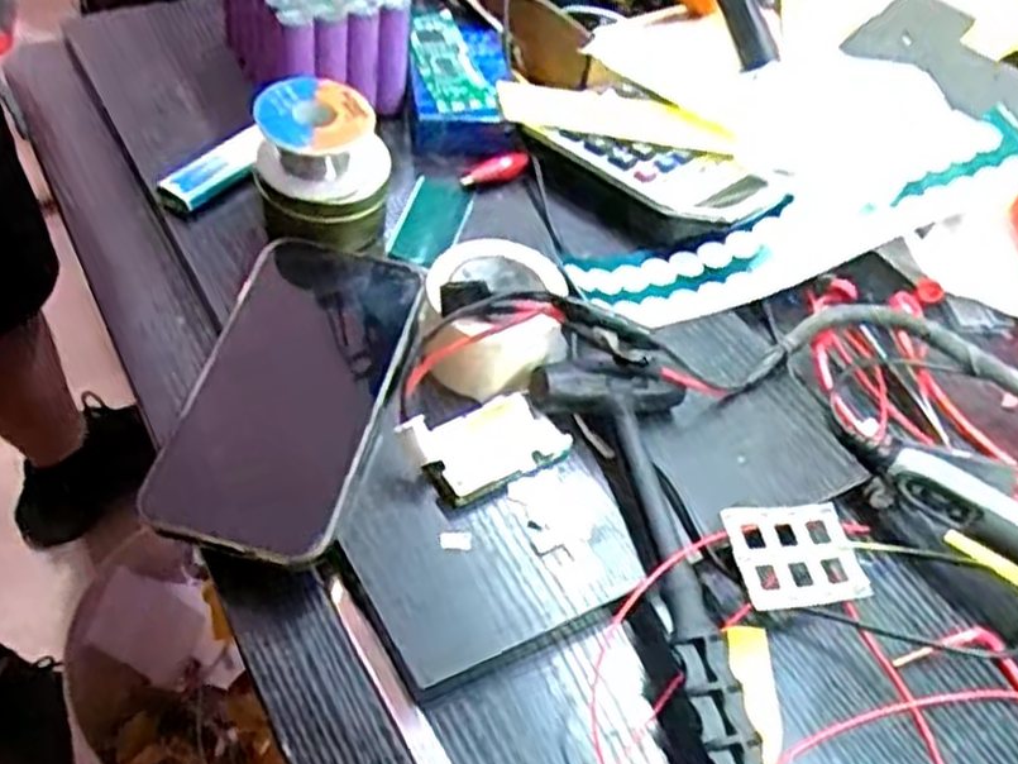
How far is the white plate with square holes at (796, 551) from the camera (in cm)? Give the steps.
Opposite edges: (721, 512), (872, 594)
Physical span: about 7.3 cm
Apparent span = sqrt((872 - 721)^2 + (594 - 512)^2) = 172 px
Focal length: about 960 px
Distance = focal length * physical span / apparent span = 960 * 7.3 / 172 = 40.7 cm
